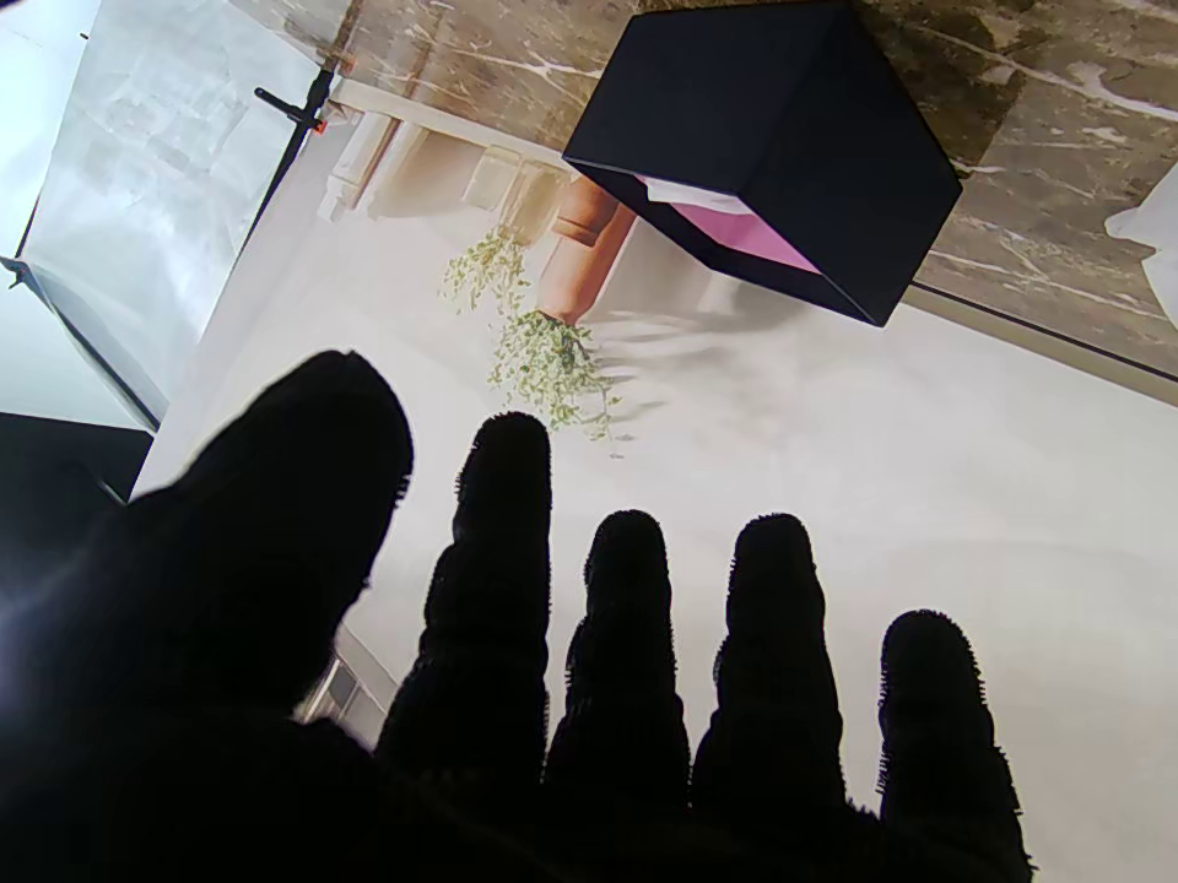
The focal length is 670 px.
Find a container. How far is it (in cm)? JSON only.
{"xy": [771, 149], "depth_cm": 23.5}
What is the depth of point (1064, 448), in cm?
49.7
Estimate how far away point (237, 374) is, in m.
1.069
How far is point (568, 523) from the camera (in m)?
0.720
